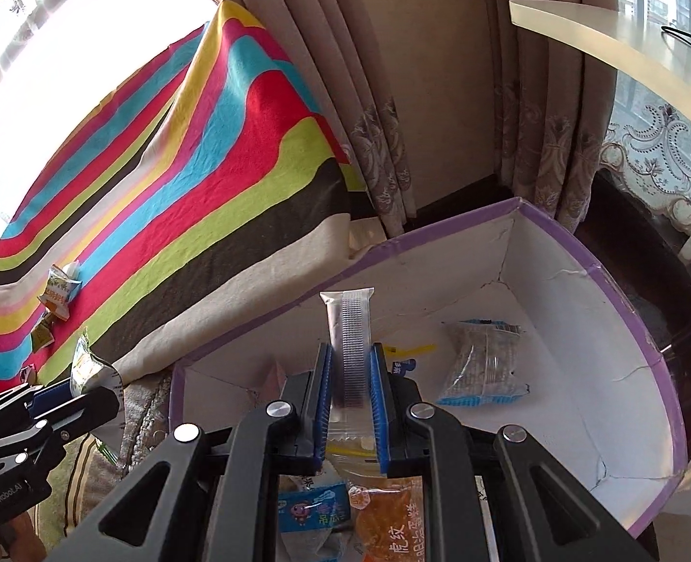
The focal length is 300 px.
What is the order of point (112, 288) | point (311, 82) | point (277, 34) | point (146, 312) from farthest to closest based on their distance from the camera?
point (311, 82), point (277, 34), point (112, 288), point (146, 312)

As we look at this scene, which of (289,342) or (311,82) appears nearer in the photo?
(289,342)

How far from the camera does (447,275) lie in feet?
0.80

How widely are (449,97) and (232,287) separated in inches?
26.00

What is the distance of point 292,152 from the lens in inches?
8.37

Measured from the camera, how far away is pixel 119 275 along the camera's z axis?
25.8cm

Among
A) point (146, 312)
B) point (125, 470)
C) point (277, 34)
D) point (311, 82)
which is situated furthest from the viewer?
point (311, 82)

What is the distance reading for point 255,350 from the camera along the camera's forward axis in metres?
0.24

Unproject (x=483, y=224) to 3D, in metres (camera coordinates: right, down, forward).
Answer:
(0.099, -0.041, 0.197)

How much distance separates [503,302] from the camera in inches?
10.43

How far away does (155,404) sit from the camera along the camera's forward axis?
0.605ft

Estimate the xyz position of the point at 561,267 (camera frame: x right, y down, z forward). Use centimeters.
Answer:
(15.8, -0.9, 17.8)

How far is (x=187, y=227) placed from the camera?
246mm

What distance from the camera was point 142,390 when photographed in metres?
0.19

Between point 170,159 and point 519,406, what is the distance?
502mm

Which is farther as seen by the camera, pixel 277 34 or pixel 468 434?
pixel 277 34

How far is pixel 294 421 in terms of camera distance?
76mm

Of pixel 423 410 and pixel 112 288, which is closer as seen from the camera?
pixel 423 410

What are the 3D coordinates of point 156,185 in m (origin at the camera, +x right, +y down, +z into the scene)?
(-0.256, -0.128, 0.332)

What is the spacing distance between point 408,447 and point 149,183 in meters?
0.45

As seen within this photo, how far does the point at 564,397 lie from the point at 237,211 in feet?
1.07

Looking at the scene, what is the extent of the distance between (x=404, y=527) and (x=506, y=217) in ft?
0.79

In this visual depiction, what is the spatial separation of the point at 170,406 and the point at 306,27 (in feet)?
1.71
